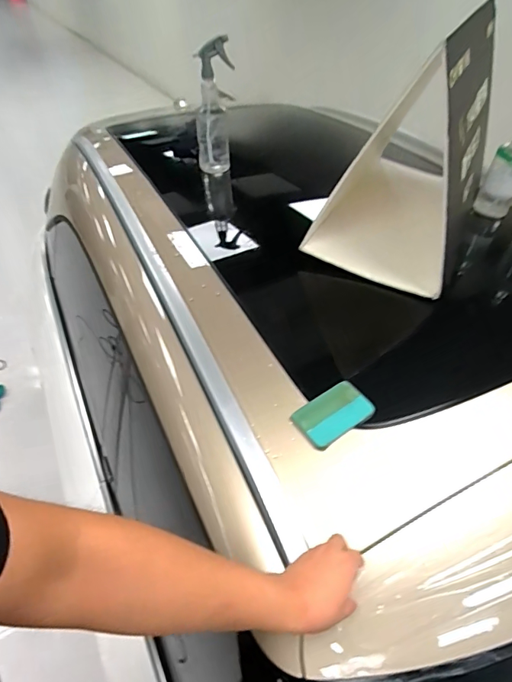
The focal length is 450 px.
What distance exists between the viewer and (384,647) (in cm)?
55.3

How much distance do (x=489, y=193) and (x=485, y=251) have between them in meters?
0.16

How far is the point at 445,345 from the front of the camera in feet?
4.31

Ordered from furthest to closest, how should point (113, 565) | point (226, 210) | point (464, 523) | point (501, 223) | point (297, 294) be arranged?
point (226, 210) > point (501, 223) > point (297, 294) > point (464, 523) > point (113, 565)

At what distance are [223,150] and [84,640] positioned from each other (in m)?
1.86

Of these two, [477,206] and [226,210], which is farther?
[226,210]

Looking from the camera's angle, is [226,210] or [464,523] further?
[226,210]

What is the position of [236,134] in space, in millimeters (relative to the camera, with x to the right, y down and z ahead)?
(-75, -789, 1756)

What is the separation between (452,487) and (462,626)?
7.03 inches

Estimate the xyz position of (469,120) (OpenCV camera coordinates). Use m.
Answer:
(0.446, -0.458, 0.954)

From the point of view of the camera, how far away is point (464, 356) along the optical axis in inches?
50.62

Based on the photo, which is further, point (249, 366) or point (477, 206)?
point (477, 206)

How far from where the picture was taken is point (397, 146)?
1.45 m

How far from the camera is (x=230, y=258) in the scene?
214.1 centimetres

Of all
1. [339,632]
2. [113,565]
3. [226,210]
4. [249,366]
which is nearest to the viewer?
[113,565]

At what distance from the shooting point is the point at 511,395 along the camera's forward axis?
0.77m

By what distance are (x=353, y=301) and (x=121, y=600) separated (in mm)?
715

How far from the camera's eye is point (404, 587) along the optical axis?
1.891ft

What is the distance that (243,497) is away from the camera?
140.6 centimetres

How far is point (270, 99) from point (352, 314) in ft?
3.41

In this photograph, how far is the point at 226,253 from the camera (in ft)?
7.01

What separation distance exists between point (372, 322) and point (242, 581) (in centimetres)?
65.2

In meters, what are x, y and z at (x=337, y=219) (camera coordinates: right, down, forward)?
(0.210, -0.310, 1.162)
